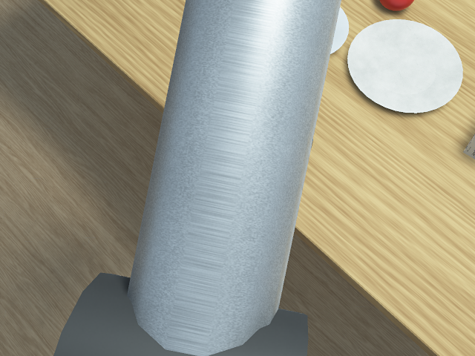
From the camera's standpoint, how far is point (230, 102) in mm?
238

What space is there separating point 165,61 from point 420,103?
47.5 cm

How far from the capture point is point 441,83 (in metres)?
0.928

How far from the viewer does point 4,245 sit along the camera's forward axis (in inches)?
56.93

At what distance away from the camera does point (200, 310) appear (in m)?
0.239

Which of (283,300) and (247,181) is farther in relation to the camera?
(283,300)

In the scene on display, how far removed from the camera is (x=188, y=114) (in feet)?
0.805

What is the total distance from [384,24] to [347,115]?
0.710 feet

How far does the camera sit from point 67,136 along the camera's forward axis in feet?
5.232

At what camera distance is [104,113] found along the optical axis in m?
1.630

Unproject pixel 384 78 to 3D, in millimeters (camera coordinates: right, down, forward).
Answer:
(272, -185, 938)

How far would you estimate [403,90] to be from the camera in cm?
92.8

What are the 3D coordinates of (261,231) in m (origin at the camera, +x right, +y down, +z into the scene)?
(0.012, 0.026, 0.245)

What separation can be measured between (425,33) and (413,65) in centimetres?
7.7

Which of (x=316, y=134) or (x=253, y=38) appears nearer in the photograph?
(x=253, y=38)

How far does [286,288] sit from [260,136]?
121.2cm

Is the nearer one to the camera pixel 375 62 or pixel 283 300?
pixel 375 62
